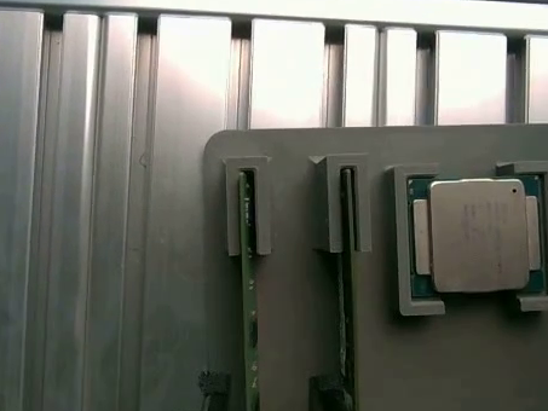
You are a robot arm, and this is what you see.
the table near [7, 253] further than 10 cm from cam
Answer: Yes.
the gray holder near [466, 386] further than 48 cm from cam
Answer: No.
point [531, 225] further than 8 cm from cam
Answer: Yes.
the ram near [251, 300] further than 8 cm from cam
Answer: Yes.
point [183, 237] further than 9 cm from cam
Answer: Yes.
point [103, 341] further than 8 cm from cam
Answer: Yes.
